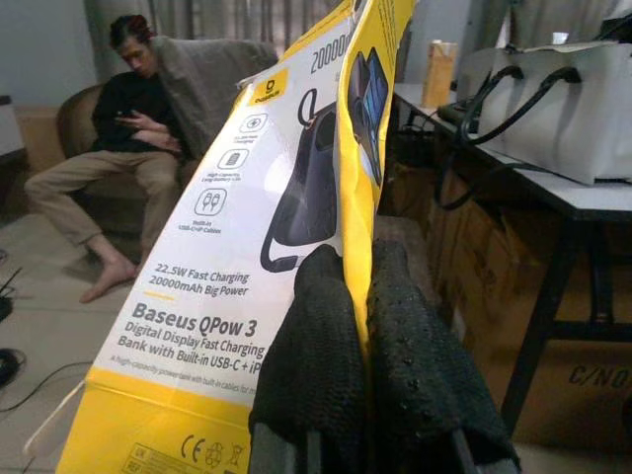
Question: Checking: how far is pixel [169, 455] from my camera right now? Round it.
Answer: roughly 4 inches

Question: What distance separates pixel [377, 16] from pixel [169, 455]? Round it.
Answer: roughly 6 inches

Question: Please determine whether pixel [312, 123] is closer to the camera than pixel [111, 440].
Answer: nope

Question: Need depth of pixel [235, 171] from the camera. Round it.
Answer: roughly 6 inches

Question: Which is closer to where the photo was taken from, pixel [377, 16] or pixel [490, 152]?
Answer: pixel [377, 16]

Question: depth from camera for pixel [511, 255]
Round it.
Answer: roughly 29 inches

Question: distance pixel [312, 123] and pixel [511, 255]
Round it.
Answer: roughly 28 inches

